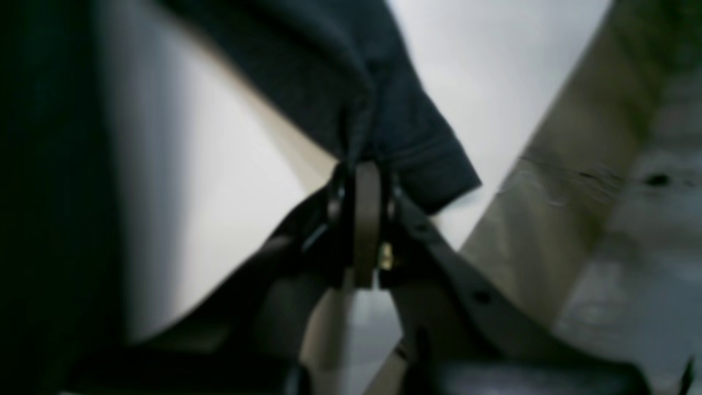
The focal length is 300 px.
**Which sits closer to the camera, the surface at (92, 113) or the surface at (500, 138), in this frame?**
Closer: the surface at (92, 113)

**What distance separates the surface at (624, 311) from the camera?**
Somewhere near 43.0in.

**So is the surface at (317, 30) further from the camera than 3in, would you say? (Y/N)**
Y.

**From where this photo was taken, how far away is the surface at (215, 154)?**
Maybe 4.8in.

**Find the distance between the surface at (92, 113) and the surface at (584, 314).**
I get 59.7in.

